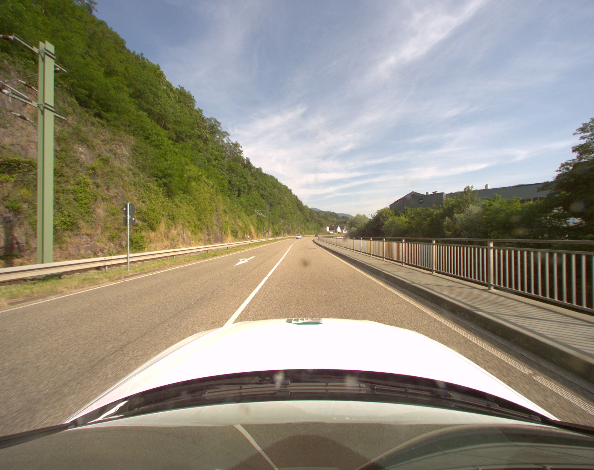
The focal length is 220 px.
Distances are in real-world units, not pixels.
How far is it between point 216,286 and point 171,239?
21.5 metres

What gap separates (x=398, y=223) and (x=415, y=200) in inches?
872

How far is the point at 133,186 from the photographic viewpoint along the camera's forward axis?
21440 millimetres

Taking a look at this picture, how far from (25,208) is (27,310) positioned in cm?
1165

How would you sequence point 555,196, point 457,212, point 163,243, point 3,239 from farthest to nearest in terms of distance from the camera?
1. point 457,212
2. point 555,196
3. point 163,243
4. point 3,239

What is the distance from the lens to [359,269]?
979 centimetres

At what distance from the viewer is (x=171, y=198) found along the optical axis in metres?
27.8

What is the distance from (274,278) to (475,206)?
3829 centimetres

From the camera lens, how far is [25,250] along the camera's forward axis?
38.5 feet

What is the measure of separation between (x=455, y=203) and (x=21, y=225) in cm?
5087

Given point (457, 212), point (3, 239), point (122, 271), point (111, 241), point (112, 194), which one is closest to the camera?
point (122, 271)

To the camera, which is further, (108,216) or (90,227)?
(108,216)

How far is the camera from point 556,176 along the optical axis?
2619 centimetres

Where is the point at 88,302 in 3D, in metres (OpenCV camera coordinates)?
(-4.89, 1.56, 5.11)

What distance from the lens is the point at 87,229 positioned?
597 inches

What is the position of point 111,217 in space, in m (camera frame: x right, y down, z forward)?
(-15.14, -1.30, 17.74)

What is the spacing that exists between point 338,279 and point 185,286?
15.6 ft

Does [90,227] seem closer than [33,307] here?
No

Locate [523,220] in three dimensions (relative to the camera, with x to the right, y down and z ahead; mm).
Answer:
(29429, -1745, 29398)

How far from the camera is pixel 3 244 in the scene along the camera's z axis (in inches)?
423

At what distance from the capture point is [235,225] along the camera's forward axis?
50326mm

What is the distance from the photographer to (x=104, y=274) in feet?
25.0
